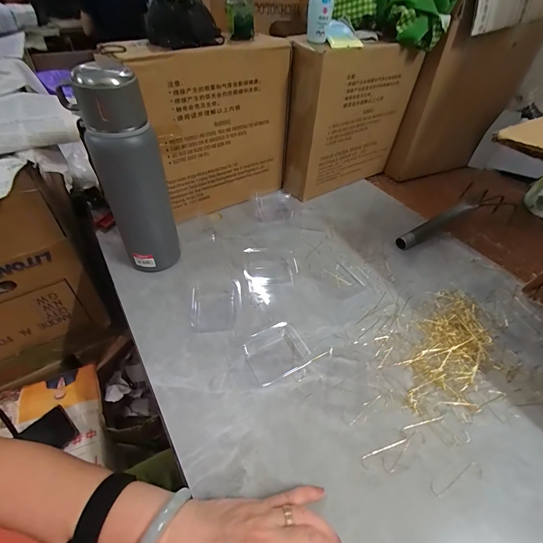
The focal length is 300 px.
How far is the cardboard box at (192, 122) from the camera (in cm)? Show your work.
Edges: (97, 52), (291, 52)
True span ≈ 35.5 cm
Span in pixels = 291 − 97 = 194 px
Depth = focal length × true span / span in pixels = 300 × 35.5 / 194 = 54.9 cm
